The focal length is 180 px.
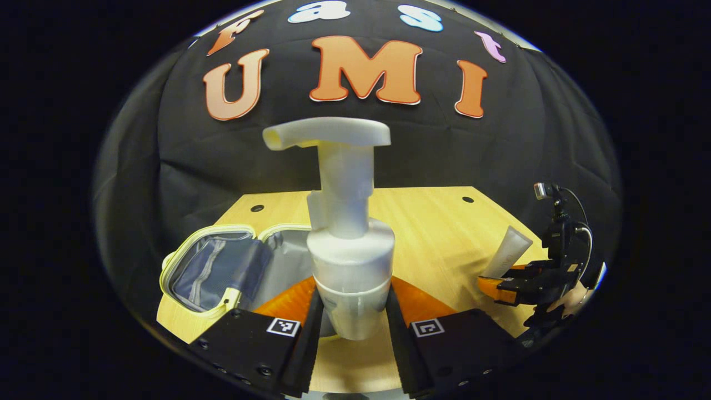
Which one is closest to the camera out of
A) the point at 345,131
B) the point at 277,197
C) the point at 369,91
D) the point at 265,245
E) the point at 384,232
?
the point at 345,131

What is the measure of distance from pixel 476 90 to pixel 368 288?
32.32 inches

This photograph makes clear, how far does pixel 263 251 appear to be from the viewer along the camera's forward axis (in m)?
0.32

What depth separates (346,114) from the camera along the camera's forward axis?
507 mm

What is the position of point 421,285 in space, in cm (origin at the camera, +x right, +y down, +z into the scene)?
(14.0, 19.2, 31.6)

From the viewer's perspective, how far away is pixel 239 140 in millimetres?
505

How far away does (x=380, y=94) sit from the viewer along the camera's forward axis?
0.47 metres

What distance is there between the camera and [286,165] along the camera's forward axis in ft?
1.95

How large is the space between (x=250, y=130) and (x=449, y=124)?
73.0cm

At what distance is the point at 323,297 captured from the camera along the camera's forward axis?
0.325 ft

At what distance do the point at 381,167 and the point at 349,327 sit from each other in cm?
61.6

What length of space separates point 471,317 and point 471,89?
31.25 inches

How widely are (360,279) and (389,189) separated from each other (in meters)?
0.66

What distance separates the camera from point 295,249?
1.190ft

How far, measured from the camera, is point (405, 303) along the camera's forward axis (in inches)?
3.55

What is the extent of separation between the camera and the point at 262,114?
45.9 centimetres

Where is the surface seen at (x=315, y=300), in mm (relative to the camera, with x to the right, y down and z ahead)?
(-24, 69, 94)

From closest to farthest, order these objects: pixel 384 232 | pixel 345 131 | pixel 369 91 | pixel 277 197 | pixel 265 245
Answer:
pixel 345 131 → pixel 384 232 → pixel 265 245 → pixel 369 91 → pixel 277 197

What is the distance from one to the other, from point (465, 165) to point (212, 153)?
1.08 metres

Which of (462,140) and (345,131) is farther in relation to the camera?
(462,140)

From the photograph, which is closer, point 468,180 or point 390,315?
point 390,315

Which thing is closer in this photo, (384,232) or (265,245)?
(384,232)

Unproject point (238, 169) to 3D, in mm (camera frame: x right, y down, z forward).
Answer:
(-455, -155, 578)
